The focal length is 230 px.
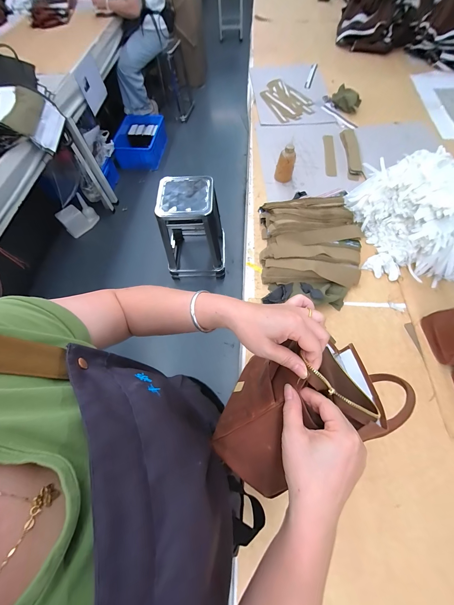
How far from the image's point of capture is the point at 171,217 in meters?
1.139

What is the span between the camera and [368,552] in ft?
1.405

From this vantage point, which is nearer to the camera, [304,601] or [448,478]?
[304,601]

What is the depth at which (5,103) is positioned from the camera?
1.044 meters

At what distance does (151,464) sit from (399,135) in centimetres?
134.1

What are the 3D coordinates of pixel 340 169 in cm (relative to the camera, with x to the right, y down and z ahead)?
(43.0, -50.3, 87.5)

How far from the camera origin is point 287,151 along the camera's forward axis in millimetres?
782

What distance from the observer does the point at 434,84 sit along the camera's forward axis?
3.498 ft

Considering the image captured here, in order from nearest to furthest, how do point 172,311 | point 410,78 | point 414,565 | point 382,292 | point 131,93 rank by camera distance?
point 172,311
point 414,565
point 382,292
point 410,78
point 131,93

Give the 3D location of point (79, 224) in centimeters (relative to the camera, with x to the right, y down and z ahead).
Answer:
(-111.1, -58.6, 174.4)

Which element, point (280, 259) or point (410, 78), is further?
point (410, 78)

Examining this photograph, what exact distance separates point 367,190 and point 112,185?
6.371ft

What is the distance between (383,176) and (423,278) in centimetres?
32.6

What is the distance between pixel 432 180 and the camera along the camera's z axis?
1.963 ft

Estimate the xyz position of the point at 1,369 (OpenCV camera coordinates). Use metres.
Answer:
(-0.174, 0.052, 0.178)

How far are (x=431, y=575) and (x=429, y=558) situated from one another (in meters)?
0.021

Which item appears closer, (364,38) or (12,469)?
(12,469)

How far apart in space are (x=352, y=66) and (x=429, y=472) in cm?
172.6

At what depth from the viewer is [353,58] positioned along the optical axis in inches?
47.60

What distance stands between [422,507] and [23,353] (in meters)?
0.703

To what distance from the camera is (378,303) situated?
64.6 cm

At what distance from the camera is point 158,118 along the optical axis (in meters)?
2.117

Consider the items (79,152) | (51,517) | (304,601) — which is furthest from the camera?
(79,152)
